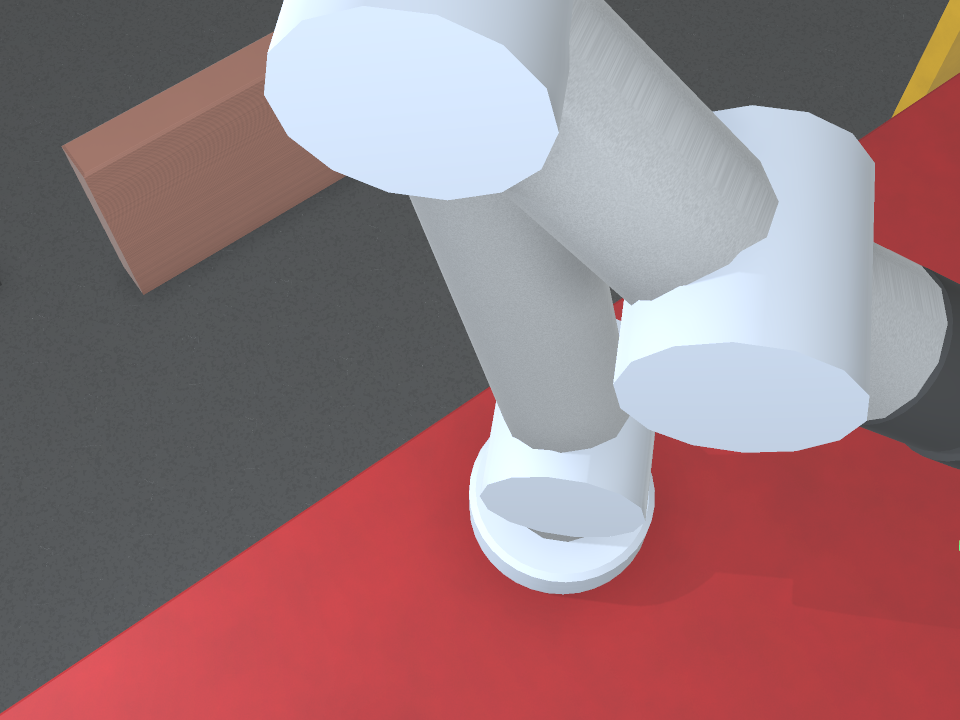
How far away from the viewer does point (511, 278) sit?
46.1 centimetres

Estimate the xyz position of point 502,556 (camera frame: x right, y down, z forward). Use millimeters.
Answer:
(14, 119, 731)

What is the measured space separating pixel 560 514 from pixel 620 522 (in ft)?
0.11

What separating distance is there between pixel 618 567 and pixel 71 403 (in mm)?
1309

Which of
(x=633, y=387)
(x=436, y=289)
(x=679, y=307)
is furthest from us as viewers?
(x=436, y=289)

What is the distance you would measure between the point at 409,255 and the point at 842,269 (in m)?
1.57

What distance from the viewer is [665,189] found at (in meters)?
0.38

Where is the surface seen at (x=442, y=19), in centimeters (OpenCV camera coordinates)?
(-1.0, -9.0, 31.7)

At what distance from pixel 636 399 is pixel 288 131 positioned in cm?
15.6

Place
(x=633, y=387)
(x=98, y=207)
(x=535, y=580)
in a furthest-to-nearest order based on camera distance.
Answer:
(x=98, y=207) → (x=535, y=580) → (x=633, y=387)

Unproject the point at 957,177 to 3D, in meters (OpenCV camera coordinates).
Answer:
(0.354, -0.135, 0.893)

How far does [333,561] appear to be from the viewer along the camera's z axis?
762 millimetres

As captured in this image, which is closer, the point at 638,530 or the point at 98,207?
the point at 638,530

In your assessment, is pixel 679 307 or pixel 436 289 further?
pixel 436 289

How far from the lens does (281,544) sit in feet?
2.52

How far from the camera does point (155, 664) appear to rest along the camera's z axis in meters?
0.73

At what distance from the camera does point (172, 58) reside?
83.92 inches

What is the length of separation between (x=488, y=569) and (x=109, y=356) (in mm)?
1261

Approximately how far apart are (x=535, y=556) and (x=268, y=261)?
1.31 meters

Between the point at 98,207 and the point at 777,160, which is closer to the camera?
the point at 777,160

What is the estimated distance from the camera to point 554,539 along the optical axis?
732 mm

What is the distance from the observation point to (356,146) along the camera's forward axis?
1.228ft

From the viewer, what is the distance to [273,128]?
179.9 centimetres
